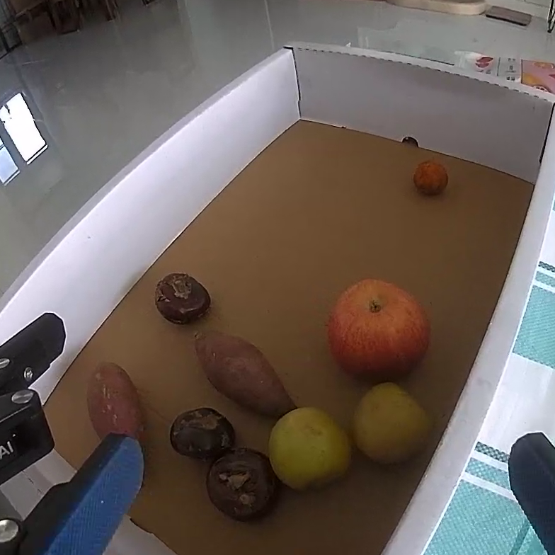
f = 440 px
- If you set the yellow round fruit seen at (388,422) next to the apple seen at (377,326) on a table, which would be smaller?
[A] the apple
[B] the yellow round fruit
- [B]
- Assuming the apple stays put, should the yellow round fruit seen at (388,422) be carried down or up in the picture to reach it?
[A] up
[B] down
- [A]
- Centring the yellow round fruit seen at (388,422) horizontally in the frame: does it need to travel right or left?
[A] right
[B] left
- [B]
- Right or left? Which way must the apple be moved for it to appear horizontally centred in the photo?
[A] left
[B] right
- [A]
